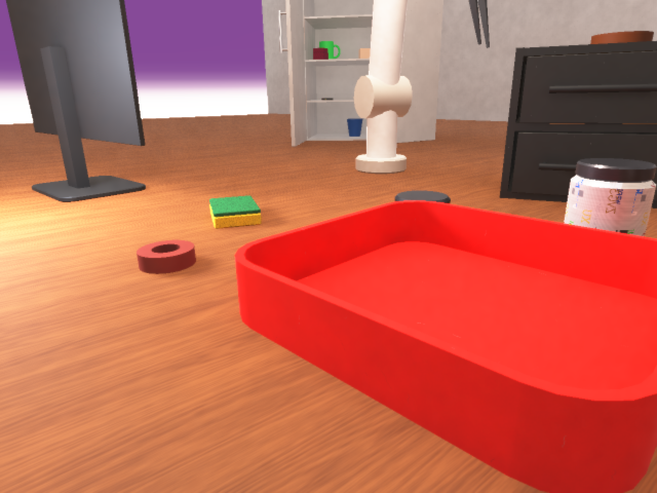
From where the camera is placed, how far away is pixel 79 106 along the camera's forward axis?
2.848 ft

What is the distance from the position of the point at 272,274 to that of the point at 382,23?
0.857m

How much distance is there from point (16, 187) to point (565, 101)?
112.7 centimetres

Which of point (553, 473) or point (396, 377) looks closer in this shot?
point (553, 473)

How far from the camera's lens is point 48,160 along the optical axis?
1433 millimetres

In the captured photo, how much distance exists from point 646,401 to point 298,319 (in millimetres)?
203

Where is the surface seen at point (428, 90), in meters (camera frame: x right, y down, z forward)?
(0.407, -0.633, 1.794)

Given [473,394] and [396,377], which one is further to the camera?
[396,377]

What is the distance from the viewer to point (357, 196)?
846 millimetres

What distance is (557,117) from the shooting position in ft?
2.401

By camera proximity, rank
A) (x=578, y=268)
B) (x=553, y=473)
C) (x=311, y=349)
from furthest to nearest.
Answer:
(x=578, y=268) > (x=311, y=349) > (x=553, y=473)

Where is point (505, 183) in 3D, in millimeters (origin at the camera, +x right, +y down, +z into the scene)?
(323, -115, 805)

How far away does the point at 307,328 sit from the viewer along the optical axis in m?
0.311

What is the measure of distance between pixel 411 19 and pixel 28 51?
1259 millimetres

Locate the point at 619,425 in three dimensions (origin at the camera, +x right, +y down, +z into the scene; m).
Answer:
(0.129, 0.079, 0.195)

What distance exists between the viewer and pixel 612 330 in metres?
0.350

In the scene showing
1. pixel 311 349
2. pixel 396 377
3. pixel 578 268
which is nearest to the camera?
pixel 396 377

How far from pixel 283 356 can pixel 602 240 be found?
1.063ft

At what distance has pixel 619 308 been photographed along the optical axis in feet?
1.263

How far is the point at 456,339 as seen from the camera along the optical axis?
0.340 meters

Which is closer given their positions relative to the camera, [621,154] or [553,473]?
[553,473]

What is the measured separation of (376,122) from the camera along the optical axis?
3.533 ft

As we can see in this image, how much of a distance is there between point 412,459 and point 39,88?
114.5cm
